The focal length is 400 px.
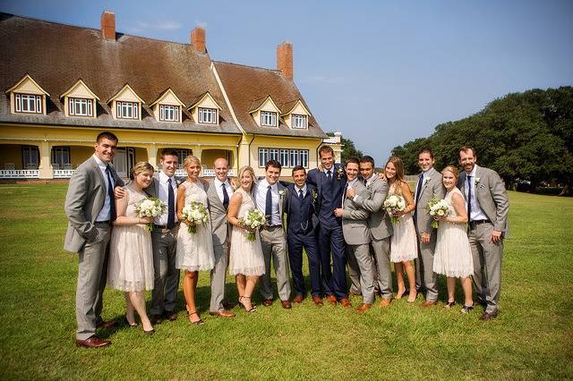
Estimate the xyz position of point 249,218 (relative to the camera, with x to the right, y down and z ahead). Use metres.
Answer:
(-0.58, 0.44, 6.35)

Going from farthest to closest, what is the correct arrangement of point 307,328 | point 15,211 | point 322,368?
point 15,211 > point 307,328 > point 322,368

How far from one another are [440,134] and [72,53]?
2182 inches

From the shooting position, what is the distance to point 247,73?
4022 cm

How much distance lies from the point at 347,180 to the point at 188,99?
101 ft

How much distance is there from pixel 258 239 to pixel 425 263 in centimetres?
300

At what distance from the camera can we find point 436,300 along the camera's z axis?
7.12 metres

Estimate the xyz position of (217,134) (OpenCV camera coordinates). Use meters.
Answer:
(-6.11, -4.93, 35.50)

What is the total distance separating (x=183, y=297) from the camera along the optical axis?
7.53 m

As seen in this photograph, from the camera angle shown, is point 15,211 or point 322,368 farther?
point 15,211

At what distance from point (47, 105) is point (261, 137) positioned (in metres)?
17.2

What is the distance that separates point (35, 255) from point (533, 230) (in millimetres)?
16877

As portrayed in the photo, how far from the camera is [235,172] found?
37469 millimetres

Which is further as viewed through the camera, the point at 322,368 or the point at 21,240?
the point at 21,240

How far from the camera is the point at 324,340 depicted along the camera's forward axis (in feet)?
18.5

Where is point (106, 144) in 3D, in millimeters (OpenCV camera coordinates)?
(-2478, -633, 5539)

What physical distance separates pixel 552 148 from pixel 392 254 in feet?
165

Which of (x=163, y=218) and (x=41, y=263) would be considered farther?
(x=41, y=263)

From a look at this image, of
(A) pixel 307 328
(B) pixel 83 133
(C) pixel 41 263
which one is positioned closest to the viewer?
(A) pixel 307 328

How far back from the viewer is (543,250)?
38.2 ft

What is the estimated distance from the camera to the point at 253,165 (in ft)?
124

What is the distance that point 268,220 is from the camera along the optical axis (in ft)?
23.1

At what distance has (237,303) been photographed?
725 cm
